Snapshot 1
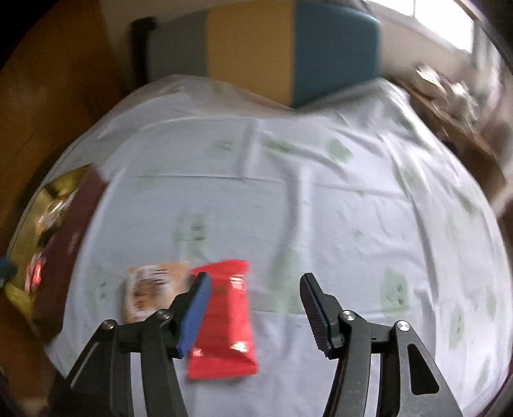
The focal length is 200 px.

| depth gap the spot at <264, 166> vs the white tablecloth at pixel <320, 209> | 4.3 cm. |
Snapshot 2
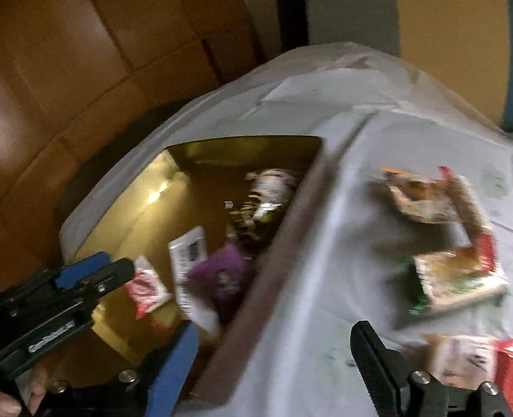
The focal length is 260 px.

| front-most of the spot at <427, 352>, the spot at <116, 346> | The spot at <427, 352>. |
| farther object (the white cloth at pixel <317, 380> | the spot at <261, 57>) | The spot at <261, 57>. |
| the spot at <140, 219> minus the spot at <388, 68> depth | -26.6 cm. |
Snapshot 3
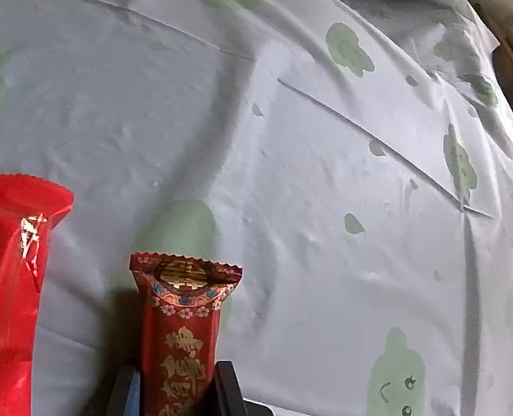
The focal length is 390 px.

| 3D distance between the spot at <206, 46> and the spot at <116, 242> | 12.6 cm. |
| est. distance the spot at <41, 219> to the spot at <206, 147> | 8.0 cm. |
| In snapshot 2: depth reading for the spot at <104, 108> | 84.4 cm. |
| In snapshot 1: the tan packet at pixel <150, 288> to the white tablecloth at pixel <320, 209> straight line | 20.9 cm. |
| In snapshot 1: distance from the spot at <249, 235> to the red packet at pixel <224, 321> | 9.8 cm. |
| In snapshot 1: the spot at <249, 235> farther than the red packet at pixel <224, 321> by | 6.3 cm. |
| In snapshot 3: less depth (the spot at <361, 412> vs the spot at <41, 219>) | The spot at <41, 219>. |
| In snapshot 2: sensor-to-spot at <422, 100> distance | 59.4 cm. |
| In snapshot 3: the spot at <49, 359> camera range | 10.1 cm. |
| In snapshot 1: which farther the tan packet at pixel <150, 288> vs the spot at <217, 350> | The tan packet at pixel <150, 288>. |
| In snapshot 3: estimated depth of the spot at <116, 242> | 13.0 cm. |
